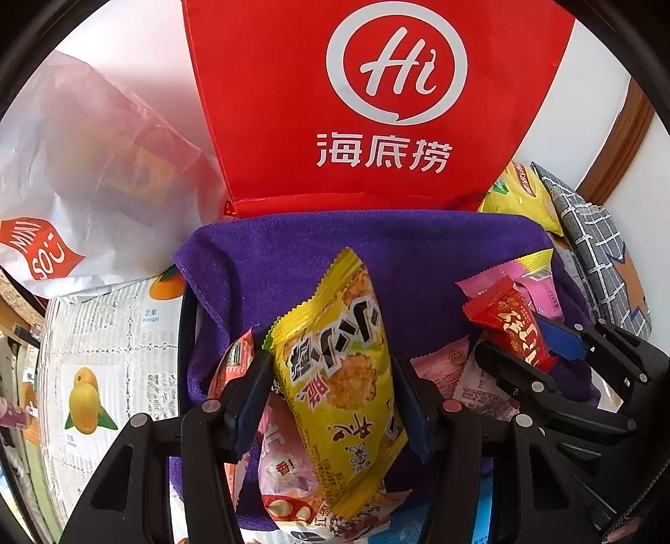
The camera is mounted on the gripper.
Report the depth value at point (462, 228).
It's 0.210 m away.
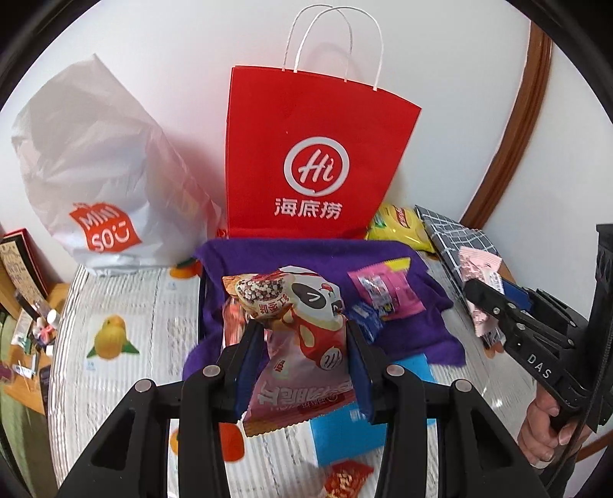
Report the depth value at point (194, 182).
It's 0.295 m away.
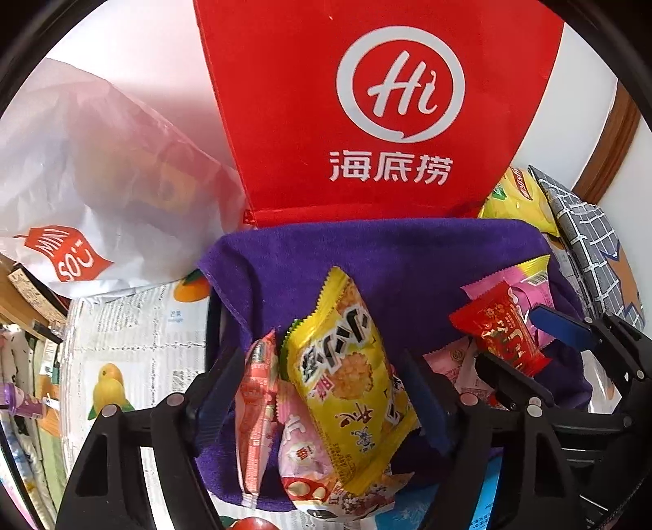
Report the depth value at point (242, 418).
It's 0.124 m away.
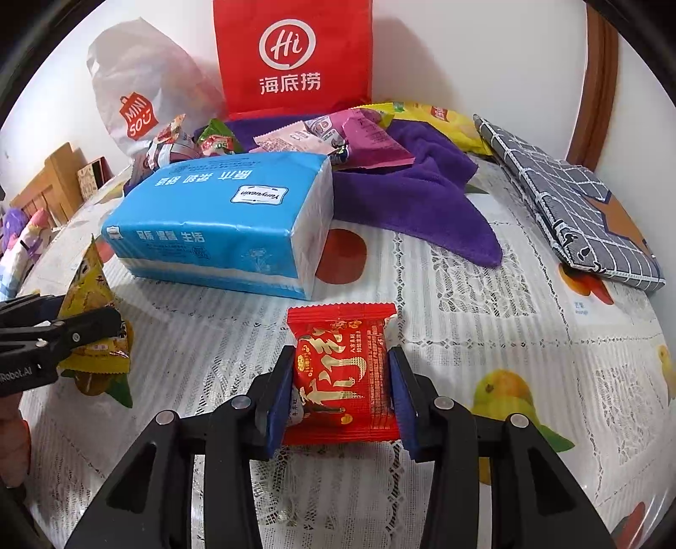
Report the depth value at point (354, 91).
It's 0.279 m away.
